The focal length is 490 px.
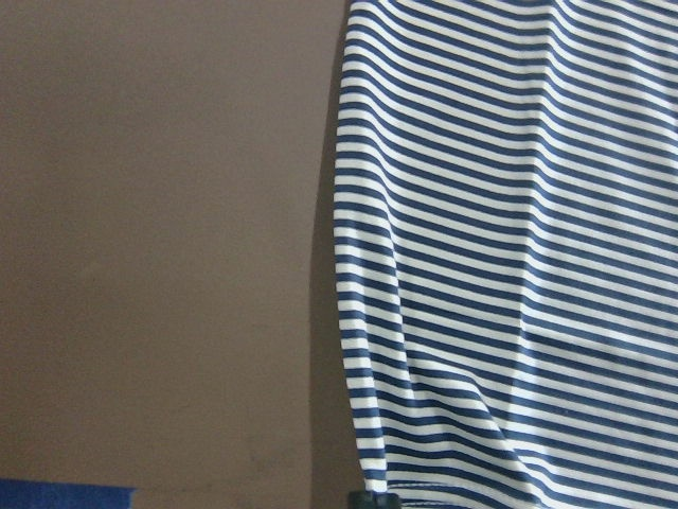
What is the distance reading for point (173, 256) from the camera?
0.179 metres

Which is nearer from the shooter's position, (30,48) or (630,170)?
(30,48)

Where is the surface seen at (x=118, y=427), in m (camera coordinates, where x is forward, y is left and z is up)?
(0.170, 0.077, -0.059)

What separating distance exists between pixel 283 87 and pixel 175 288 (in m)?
0.087

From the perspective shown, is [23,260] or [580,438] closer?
[23,260]

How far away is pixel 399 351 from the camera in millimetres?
181

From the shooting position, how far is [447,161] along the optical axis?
7.92 inches

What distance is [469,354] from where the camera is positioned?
0.192 m

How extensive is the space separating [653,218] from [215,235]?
7.25 inches

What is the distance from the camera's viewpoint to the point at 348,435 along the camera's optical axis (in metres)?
0.180

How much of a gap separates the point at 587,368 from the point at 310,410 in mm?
114

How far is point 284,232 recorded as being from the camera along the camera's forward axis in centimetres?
18.5

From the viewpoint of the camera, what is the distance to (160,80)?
18.5 centimetres

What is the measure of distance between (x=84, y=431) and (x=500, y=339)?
156mm

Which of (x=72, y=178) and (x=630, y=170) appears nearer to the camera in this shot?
(x=72, y=178)

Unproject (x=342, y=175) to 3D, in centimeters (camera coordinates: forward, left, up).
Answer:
(18.8, -0.1, 3.1)

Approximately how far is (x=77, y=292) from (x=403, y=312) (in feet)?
0.388

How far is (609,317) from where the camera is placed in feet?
0.672

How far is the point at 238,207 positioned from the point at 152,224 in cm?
3.2

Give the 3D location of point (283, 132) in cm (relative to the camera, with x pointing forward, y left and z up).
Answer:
(18.9, 2.2, 4.8)

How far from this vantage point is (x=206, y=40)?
18.9 centimetres
